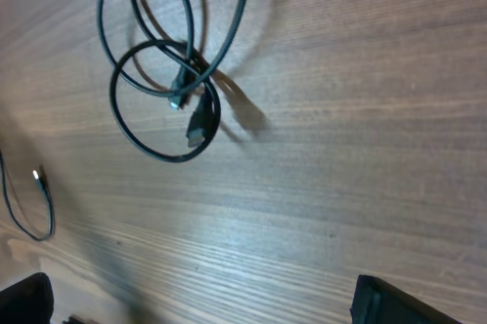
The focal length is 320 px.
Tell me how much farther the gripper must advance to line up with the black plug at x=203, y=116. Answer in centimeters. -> Approx. 18.2cm
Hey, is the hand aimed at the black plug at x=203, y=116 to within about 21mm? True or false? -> True
